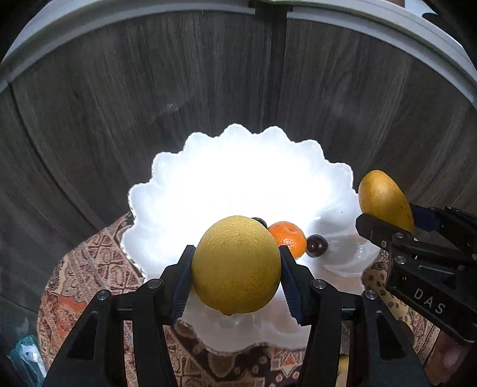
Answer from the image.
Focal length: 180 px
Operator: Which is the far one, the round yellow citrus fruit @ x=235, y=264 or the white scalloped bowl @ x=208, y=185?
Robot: The white scalloped bowl
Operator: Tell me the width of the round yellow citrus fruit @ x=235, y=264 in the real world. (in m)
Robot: ~0.048 m
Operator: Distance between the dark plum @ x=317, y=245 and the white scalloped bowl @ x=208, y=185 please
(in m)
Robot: ~0.159 m
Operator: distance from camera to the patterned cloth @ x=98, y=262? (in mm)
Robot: ~192 mm
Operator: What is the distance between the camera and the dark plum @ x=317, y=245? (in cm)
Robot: ~19.3 cm
